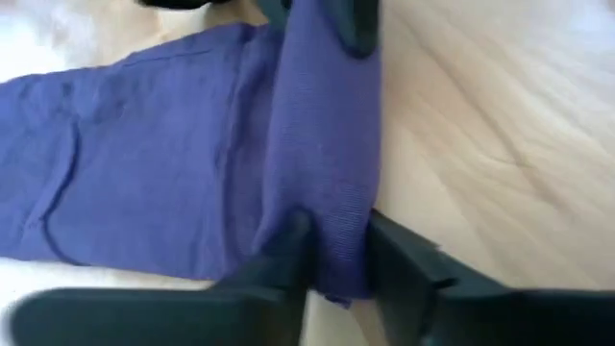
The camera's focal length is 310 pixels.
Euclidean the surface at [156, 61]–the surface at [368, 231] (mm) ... 159
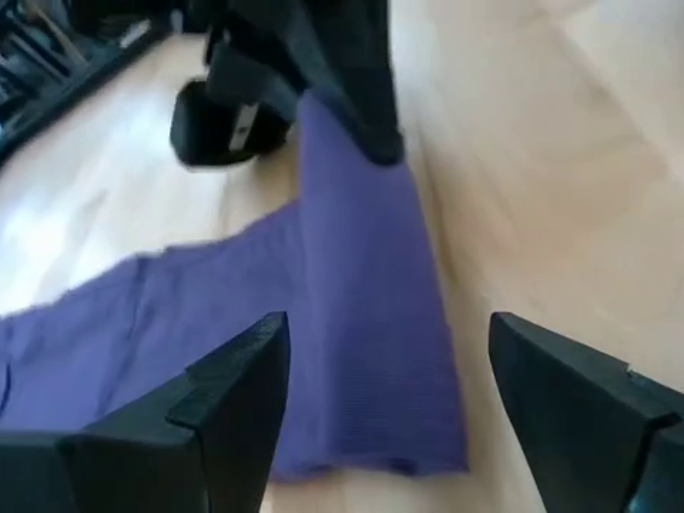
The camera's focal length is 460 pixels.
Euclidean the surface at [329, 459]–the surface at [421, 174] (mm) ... 118
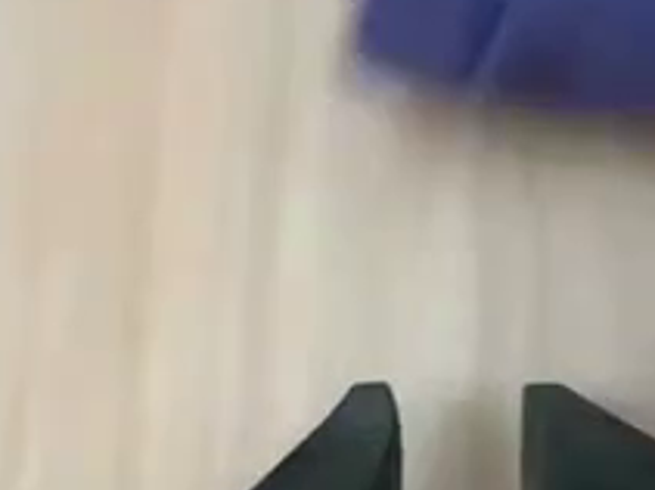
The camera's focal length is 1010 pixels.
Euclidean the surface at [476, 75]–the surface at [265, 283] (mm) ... 37
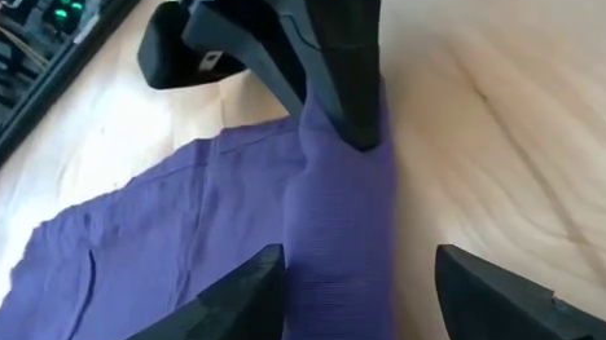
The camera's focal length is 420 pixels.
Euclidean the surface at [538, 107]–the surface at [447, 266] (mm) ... 55
